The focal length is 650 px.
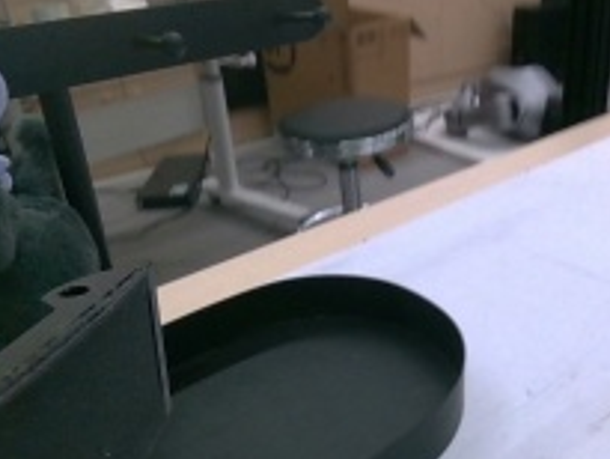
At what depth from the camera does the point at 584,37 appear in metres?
1.38

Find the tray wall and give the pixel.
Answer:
[432, 391]

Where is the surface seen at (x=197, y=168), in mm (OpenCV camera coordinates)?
(-385, -225, 2514)

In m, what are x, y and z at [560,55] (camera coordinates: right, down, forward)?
(1.351, -0.924, 3.279)

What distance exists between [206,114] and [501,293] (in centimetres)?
181.2

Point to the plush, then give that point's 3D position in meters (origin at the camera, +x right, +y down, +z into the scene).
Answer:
[1,233], at (-0.109, 0.002, 0.256)

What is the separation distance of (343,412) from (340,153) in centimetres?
110.7

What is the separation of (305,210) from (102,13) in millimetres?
1784

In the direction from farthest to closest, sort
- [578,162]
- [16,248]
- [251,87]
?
[251,87] > [578,162] > [16,248]

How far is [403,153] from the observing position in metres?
2.62

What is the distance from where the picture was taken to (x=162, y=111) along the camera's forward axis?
2.06 meters

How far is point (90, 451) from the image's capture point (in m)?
0.08

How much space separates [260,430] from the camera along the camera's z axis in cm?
32.8

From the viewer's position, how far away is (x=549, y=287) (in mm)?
414

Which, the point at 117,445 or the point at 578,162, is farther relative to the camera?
the point at 578,162

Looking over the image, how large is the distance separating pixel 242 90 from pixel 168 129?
0.73m

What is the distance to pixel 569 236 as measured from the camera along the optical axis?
1.557 feet

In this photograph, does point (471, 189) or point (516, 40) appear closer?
point (471, 189)

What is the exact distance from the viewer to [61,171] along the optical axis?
0.961 ft
